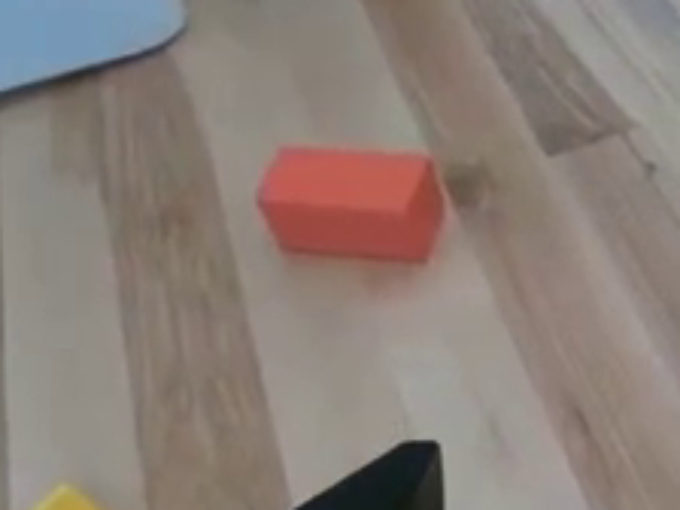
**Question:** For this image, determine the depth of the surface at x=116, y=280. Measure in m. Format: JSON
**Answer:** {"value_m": 0.425}

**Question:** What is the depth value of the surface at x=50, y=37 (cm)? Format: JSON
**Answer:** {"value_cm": 49.2}

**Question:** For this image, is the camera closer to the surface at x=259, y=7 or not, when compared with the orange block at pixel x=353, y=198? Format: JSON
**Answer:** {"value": false}

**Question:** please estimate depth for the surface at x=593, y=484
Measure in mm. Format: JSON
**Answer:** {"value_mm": 301}

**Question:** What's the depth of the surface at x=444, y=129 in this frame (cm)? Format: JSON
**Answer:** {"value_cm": 43.1}

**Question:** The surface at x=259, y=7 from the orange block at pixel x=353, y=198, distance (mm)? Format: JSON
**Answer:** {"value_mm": 190}

